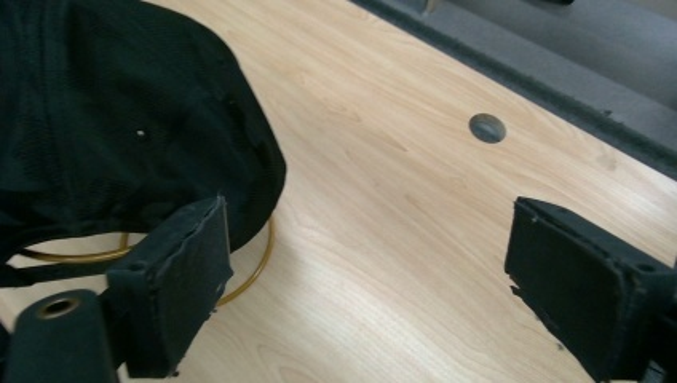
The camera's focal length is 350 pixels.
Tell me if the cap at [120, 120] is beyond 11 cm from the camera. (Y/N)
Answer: Y.
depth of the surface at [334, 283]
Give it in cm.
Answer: It's roughly 35.5 cm from the lens.
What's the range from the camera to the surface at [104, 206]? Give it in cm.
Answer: Its depth is about 15.0 cm.
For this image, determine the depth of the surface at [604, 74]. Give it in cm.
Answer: It's about 136.9 cm away.
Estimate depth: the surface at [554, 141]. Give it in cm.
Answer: Estimated at 45.8 cm.
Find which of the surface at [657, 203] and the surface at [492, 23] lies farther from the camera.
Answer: The farther one is the surface at [492, 23].
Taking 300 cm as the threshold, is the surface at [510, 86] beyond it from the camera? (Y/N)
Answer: N.
